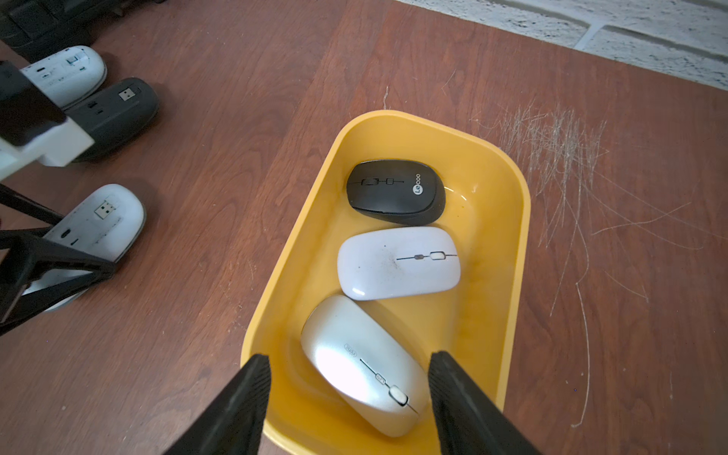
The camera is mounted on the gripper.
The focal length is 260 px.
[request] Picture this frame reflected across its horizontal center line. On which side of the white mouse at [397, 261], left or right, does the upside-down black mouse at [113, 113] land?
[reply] Left.
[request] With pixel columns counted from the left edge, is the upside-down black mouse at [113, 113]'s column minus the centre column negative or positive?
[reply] Negative.
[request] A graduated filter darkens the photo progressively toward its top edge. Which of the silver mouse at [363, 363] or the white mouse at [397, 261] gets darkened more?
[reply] The white mouse.
